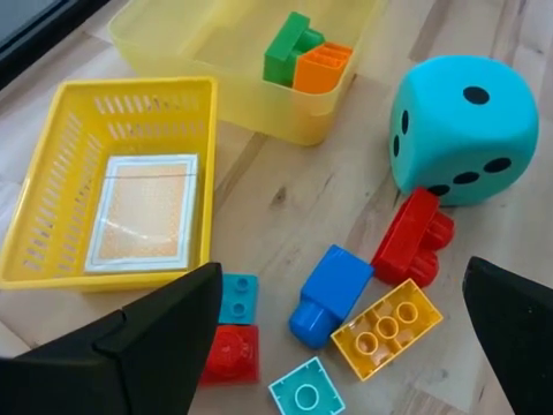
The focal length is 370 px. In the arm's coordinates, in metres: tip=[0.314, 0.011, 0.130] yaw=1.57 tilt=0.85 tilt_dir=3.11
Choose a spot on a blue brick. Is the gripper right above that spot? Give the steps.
Blue brick: at (241, 284)
Going straight down, the gripper lands at: (319, 345)
Error right in the image ≈ -0.049 m
Error up in the image ≈ 0.037 m
Image right, in the arm's axes = (cos(yaw), sin(yaw)) = (cos(1.57), sin(1.57)) = (0.001, 1.000)
Image up, in the arm's axes = (-sin(yaw), cos(yaw)) = (-1.000, 0.001)
Move = error right × image right + error up × image up = -0.049 × (0.001, 1.000) + 0.037 × (-1.000, 0.001) = (-0.037, -0.049) m
Target = tip + move = (0.314, 0.011) + (-0.037, -0.049) = (0.277, -0.038) m
Distance to move = √((-0.037)² + (-0.049)²) = 0.061 m
Lined up (within 0.02 m)? 0.061 ≥ 0.02, so no
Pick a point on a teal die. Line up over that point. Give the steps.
Teal die: at (463, 113)
Going straight down, the gripper lands at: (319, 345)
Error right in the image ≈ 0.088 m
Error up in the image ≈ 0.129 m
Image right, in the arm's axes = (cos(yaw), sin(yaw)) = (cos(1.57), sin(1.57)) = (0.001, 1.000)
Image up, in the arm's axes = (-sin(yaw), cos(yaw)) = (-1.000, 0.001)
Move = error right × image right + error up × image up = 0.088 × (0.001, 1.000) + 0.129 × (-1.000, 0.001) = (-0.129, 0.088) m
Target = tip + move = (0.314, 0.011) + (-0.129, 0.088) = (0.185, 0.099) m
Distance to move = √((-0.129)² + 0.088²) = 0.156 m
Lined up to begin with (within 0.02 m)? 0.156 ≥ 0.02, so no
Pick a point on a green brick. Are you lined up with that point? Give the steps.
Green brick: at (297, 39)
Going straight down, the gripper lands at: (319, 345)
Error right in the image ≈ -0.017 m
Error up in the image ≈ 0.256 m
Image right, in the arm's axes = (cos(yaw), sin(yaw)) = (cos(1.57), sin(1.57)) = (0.001, 1.000)
Image up, in the arm's axes = (-sin(yaw), cos(yaw)) = (-1.000, 0.001)
Move = error right × image right + error up × image up = -0.017 × (0.001, 1.000) + 0.256 × (-1.000, 0.001) = (-0.256, -0.017) m
Target = tip + move = (0.314, 0.011) + (-0.256, -0.017) = (0.058, -0.006) m
Distance to move = √((-0.256)² + (-0.017)²) = 0.257 m
Lined up (within 0.02 m)? 0.257 ≥ 0.02, so no
